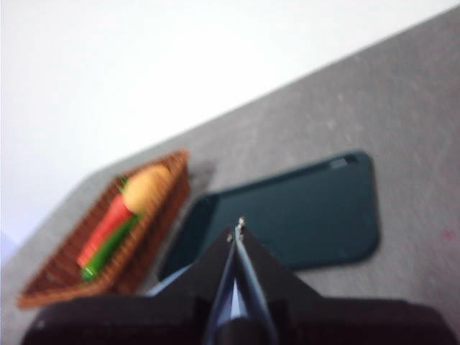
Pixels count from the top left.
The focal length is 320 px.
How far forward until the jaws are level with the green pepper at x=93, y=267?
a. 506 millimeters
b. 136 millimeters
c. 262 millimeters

c.

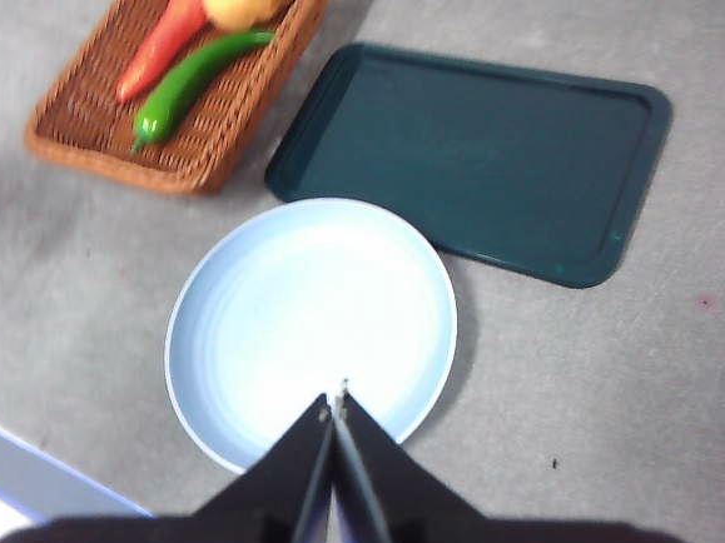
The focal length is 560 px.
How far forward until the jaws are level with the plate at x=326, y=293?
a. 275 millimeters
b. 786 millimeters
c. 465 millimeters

a.

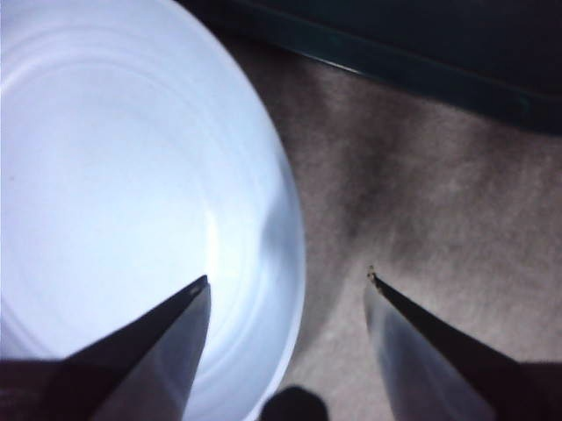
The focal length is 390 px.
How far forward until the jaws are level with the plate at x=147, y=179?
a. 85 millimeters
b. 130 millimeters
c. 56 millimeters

c.

